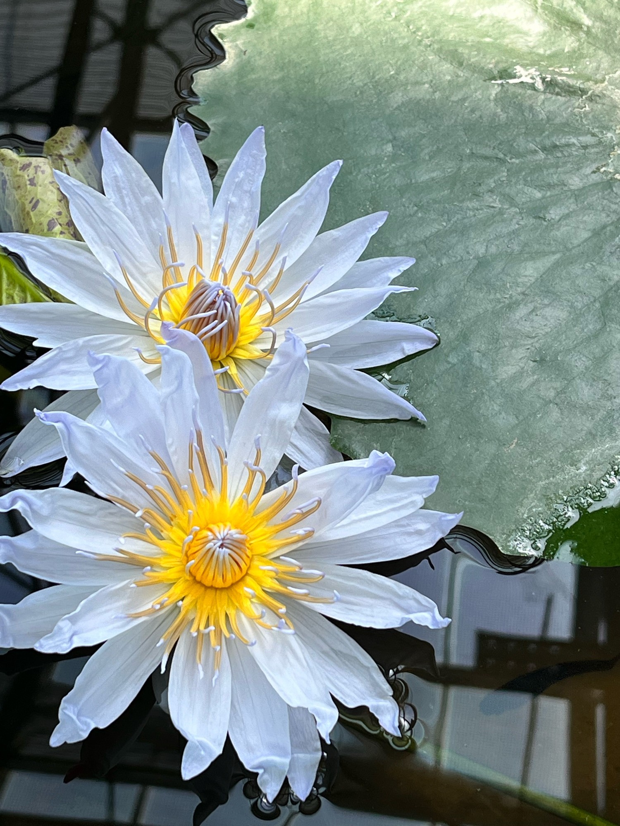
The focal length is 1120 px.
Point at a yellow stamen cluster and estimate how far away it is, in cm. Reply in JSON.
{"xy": [217, 551], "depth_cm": 32.9}
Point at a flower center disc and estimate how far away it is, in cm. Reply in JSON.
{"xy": [212, 317], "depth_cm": 36.6}
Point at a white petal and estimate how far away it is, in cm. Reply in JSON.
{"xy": [268, 414], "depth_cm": 34.5}
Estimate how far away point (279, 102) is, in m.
0.463
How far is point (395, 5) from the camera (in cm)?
48.4
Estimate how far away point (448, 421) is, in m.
0.403
